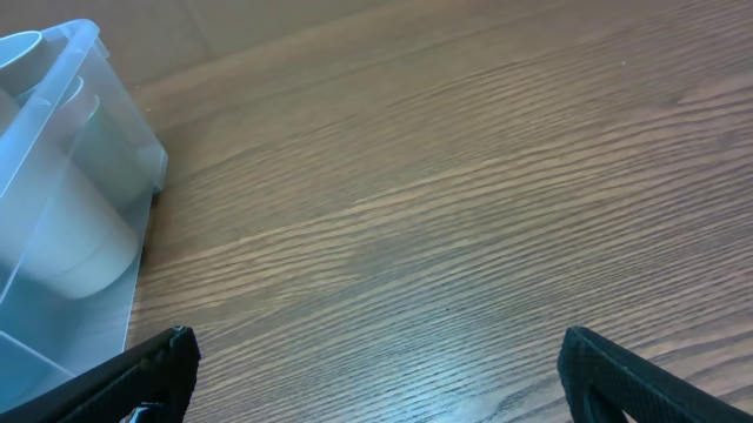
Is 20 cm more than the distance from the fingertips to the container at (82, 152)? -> No
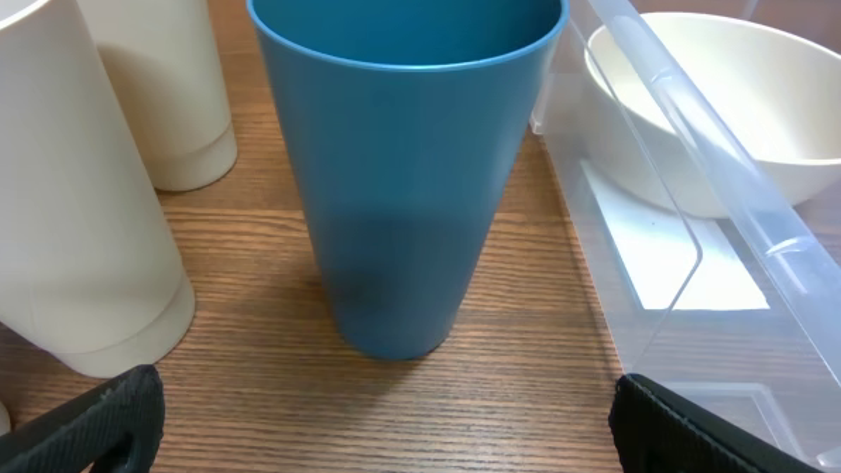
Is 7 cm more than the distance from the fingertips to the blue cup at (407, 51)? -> No
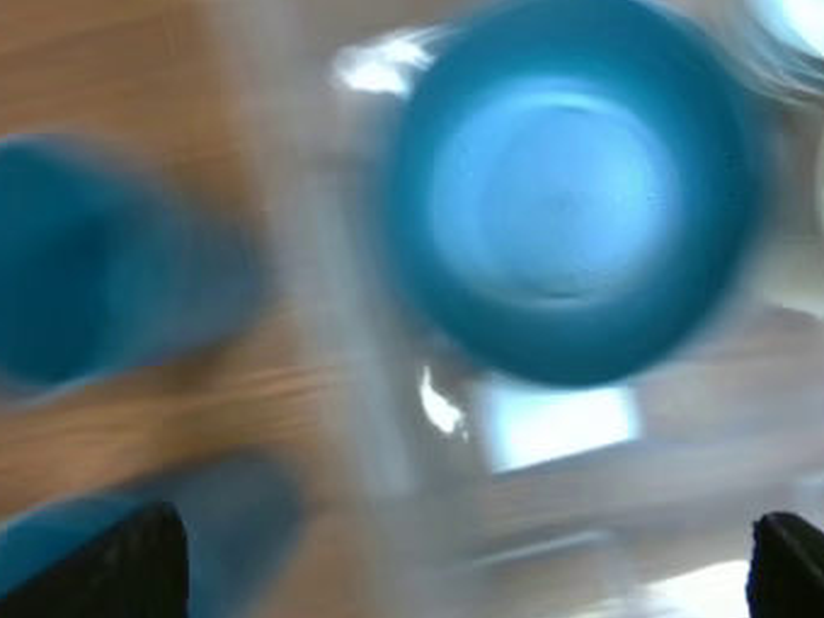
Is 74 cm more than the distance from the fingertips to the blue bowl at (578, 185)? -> Yes
